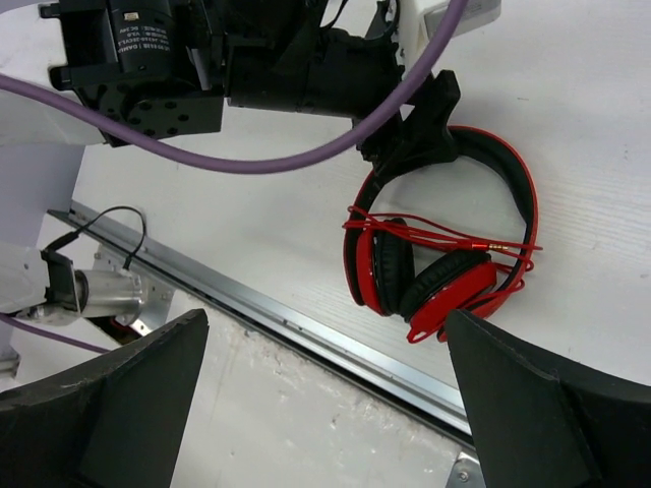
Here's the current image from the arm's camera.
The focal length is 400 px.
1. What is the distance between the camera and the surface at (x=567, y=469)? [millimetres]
76 millimetres
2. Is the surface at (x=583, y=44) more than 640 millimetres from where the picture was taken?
No
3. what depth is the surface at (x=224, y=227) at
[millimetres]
526 millimetres
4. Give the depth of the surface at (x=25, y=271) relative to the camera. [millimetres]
421 millimetres
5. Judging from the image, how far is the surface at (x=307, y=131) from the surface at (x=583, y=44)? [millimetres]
281 millimetres
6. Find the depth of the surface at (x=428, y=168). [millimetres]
397 millimetres
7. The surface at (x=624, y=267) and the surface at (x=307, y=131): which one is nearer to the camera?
The surface at (x=624, y=267)
